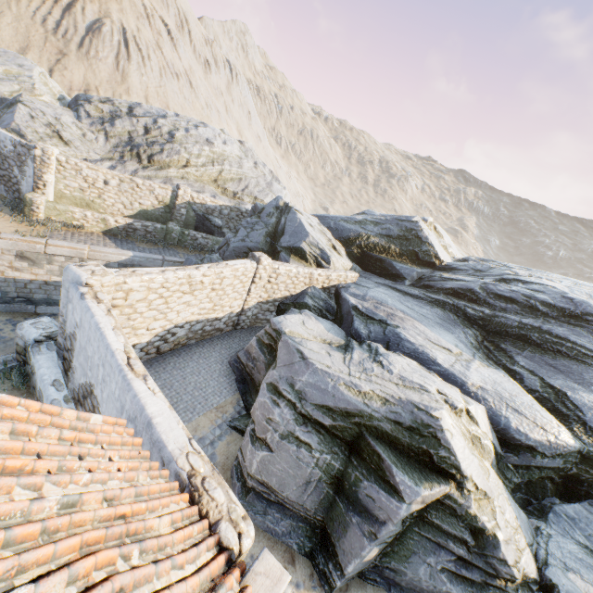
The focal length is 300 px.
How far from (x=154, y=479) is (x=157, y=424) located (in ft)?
2.99

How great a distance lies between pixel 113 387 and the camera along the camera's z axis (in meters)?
4.86

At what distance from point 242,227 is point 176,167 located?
9.42m

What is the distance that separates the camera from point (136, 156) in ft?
65.4

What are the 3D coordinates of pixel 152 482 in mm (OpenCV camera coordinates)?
(-1561, 2013, 3213)

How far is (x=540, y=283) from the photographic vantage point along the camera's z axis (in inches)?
558

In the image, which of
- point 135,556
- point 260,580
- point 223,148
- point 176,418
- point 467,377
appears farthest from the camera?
point 223,148

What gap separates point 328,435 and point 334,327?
19.0 ft

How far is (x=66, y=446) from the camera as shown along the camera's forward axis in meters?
2.58

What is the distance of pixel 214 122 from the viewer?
55.7 metres

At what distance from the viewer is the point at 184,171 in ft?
69.0

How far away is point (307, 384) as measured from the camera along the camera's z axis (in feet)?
21.3

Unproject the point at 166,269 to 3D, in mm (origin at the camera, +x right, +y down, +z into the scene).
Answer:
(-3561, -748, 8109)

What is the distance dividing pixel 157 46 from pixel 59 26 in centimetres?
1491

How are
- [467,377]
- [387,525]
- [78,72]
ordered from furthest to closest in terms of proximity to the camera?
[78,72]
[467,377]
[387,525]

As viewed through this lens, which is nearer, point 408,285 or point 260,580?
point 260,580

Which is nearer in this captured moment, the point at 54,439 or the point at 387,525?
the point at 54,439

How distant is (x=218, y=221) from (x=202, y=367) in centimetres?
1135

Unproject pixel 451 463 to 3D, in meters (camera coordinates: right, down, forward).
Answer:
(3.09, 3.33, 5.91)

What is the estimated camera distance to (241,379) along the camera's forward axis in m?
9.62

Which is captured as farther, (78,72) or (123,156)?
(78,72)

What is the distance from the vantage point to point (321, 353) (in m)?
7.92

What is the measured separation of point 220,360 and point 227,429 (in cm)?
273
